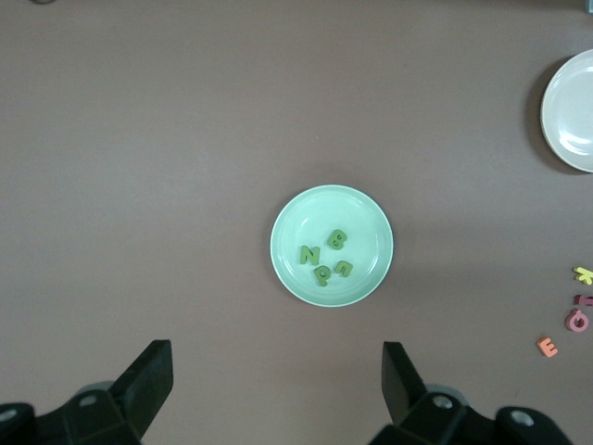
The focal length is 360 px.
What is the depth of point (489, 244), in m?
0.614
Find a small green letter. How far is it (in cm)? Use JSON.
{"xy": [336, 241], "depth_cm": 59.8}
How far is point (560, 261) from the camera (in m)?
0.618
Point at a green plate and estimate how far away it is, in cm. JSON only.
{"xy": [324, 209], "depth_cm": 60.0}
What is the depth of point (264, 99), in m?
0.591
